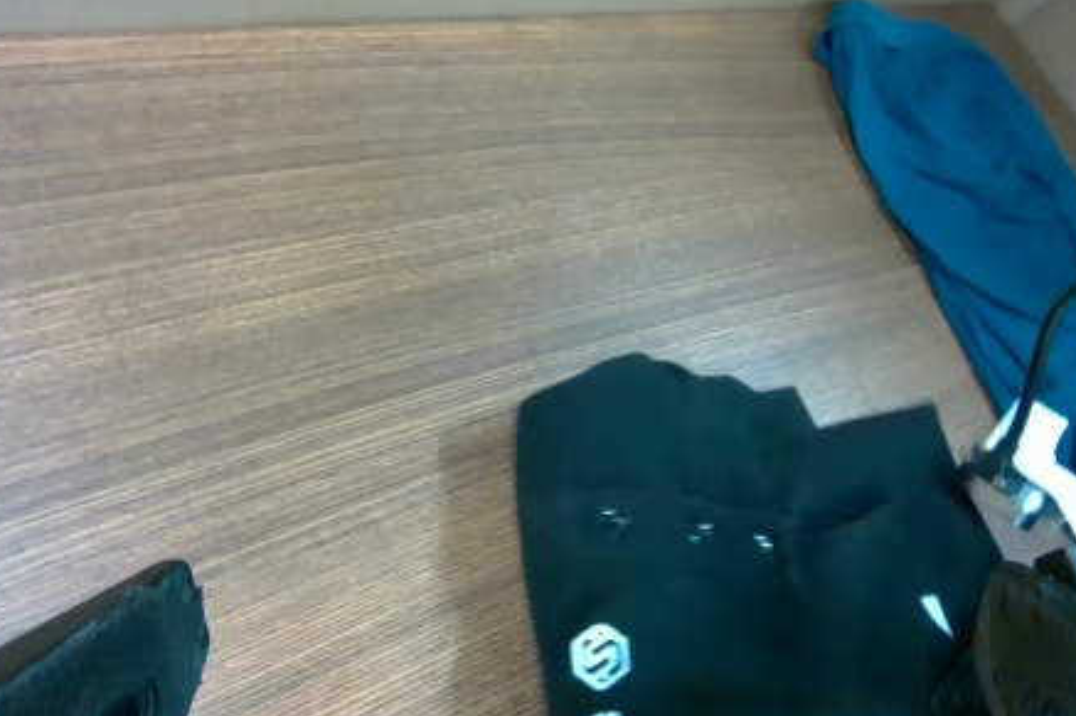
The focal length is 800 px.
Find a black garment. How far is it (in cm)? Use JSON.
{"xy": [747, 540], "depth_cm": 35.5}
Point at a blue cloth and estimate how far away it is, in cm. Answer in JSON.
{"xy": [986, 202], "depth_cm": 62.5}
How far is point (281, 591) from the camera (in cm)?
32.3
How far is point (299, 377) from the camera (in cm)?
36.6
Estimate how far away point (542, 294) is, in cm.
44.1
